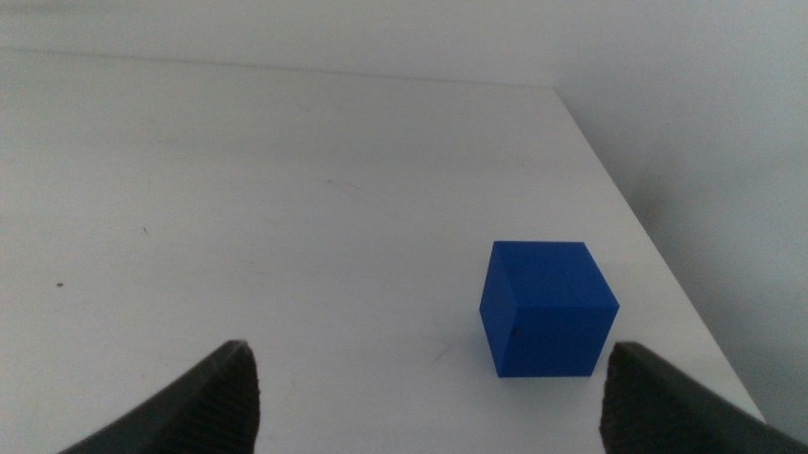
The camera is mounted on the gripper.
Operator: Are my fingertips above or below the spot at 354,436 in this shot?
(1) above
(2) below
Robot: 1
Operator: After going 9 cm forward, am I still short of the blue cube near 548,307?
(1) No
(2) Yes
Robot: 2
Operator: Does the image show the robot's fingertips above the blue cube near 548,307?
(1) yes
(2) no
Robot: 2
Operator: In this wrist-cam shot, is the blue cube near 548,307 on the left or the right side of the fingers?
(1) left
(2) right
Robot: 2
